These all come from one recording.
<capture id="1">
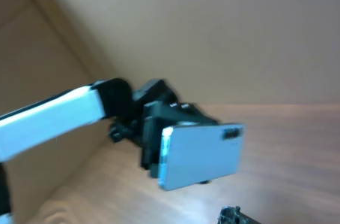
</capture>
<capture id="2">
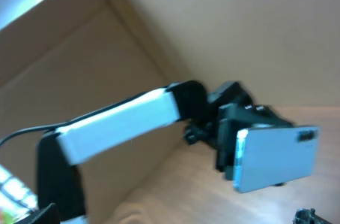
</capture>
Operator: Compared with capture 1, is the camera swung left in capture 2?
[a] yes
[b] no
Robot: [a]
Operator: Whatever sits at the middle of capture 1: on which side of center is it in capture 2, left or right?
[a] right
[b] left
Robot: [a]
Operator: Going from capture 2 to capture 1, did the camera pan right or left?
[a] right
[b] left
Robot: [a]
